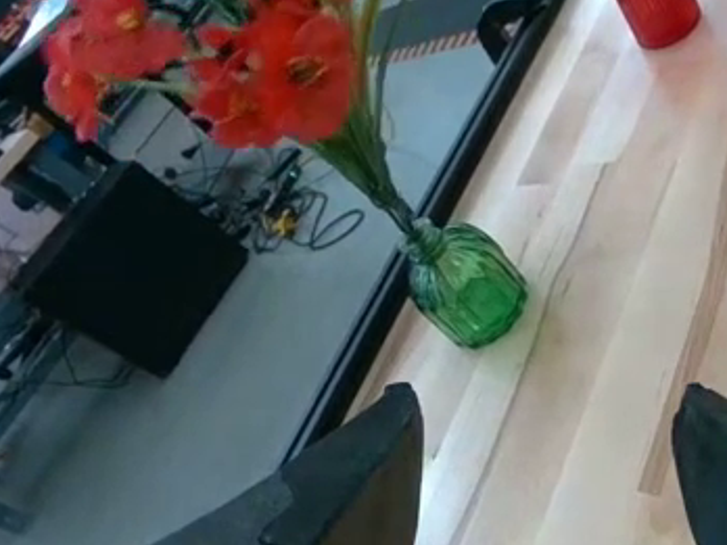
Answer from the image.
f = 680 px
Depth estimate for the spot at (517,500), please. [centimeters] 34.4 centimeters, roughly.
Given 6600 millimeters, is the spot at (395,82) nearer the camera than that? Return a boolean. true
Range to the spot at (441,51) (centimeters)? The depth is 295.1 centimeters.
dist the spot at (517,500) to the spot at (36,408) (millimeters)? They're about 3458 millimeters apart.
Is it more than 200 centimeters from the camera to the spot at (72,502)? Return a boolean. true
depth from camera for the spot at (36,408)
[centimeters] Estimated at 339.2 centimeters.
